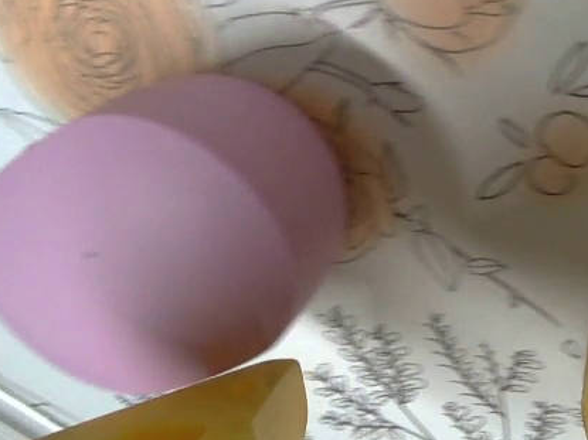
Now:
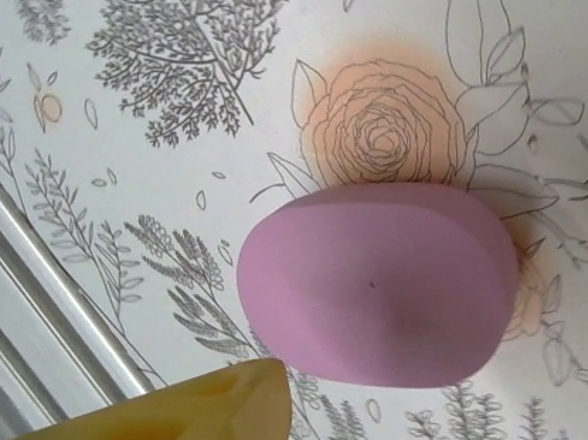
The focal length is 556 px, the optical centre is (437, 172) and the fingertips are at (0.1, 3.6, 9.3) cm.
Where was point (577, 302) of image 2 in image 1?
[426, 172]
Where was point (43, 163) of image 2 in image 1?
out of view
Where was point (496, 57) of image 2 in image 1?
out of view
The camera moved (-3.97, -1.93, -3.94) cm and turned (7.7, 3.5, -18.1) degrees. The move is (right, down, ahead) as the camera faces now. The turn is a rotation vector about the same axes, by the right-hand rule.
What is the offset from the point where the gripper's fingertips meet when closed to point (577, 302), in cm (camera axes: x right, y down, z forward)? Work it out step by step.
In image 1: (426, 172)
Lens distortion: small
With the camera's turn undone = (426, 172) rotated by (-7.7, -3.5, 18.1) degrees = (381, 237)
Shift in x = 381 − 577 = -196 px
Pixels from centre = 381 − 437 = -56 px
Depth = (focal length × move right − pixels from centre × move ahead) ÷ shift = (556 × (-3.97) − (-56) × (-3.94)) ÷ (-196) = (-2207.32 − 220.64) ÷ (-196) = -2427.96 ÷ (-196) = 12.4 cm
Right of the camera = (x − centre x) × depth ÷ focal length = (577 − 437) × 12.4 ÷ 556 = 3.1 cm
Down from the camera = (y − centre y) × depth ÷ focal length = (302 − 172) × 12.4 ÷ 556 = 2.9 cm
From the fingertips = (right, down, depth) − fingertips = (3.1, 2.9, 12.4) − (0.1, 3.6, 9.3) = (3.0, -0.7, 3.1) cm
Between the fingers? no
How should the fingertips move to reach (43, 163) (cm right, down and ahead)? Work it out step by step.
In image 1: out of view, so can't triangulate
Estimated depth ≈ 16.1 cm
Right of the camera ≈ -11.6 cm
Down from the camera ≈ -0.3 cm
From the fingertips = (right, down, depth) − fingertips = (-11.6, -0.3, 16.1) − (0.1, 3.6, 9.3) = (-11.7, -3.9, 6.8) cm
Between the fingers? no
